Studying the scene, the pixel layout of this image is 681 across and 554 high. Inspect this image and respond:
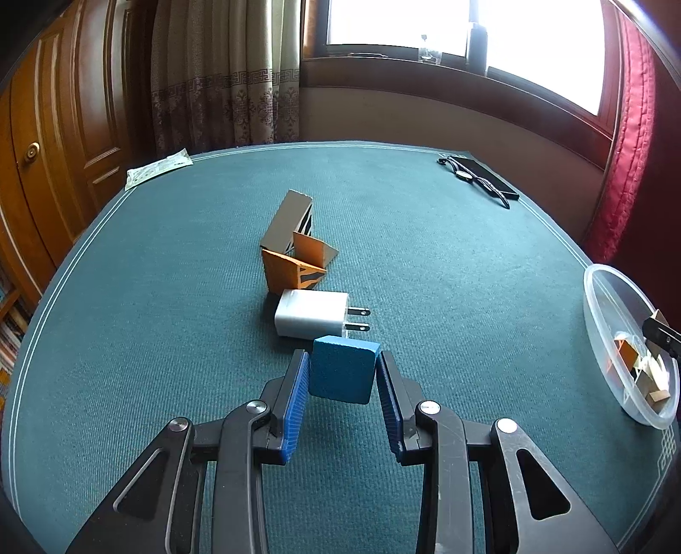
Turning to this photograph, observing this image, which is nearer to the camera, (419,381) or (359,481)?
(359,481)

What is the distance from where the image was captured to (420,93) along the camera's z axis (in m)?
0.577

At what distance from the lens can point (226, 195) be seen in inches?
11.93

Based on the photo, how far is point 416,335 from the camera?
17.3 centimetres

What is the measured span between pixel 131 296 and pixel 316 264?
0.172 meters

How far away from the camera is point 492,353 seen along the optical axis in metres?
0.163

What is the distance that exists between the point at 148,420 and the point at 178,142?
1.021 m

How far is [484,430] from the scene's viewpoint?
2.56 inches

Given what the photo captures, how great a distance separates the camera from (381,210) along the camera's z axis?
0.289 m

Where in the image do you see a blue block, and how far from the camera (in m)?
(344, 368), 0.114 m

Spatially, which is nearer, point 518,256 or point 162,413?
point 162,413

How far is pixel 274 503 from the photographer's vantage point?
0.095 metres

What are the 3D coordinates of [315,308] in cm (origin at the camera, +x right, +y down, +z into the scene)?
(-1.5, 1.3, 15.7)

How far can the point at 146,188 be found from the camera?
0.333 m

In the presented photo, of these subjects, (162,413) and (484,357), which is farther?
(484,357)

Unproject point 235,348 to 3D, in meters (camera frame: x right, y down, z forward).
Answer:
(-0.068, 0.039, 0.158)

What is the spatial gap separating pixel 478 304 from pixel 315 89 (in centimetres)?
86.2

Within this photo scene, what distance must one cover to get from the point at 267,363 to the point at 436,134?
76.9cm
